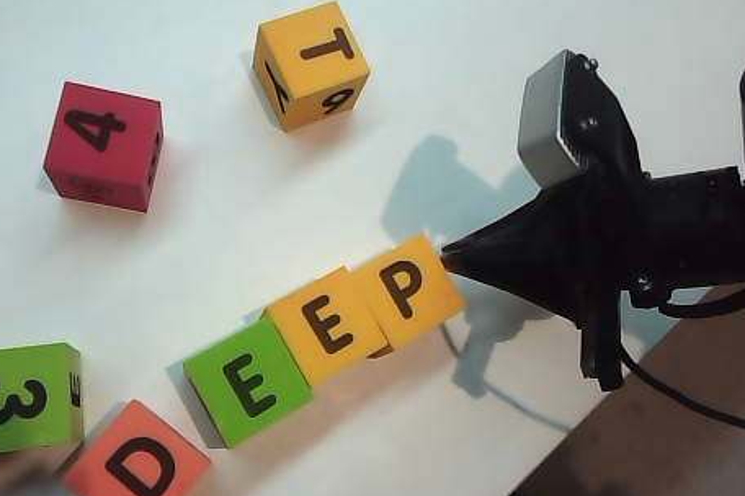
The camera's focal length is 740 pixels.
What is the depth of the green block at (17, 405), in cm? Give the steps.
Physical size ≈ 4.8 cm
Edges: (12, 348), (22, 447)
Apparent size = sqrt((22 - 12)^2 + (447 - 348)^2) = 100 px
Depth = focal length * physical size / apparent size = 740 * 4.8 / 100 = 35.5 cm
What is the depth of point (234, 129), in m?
0.47
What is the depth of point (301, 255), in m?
0.46
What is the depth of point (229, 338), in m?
0.39
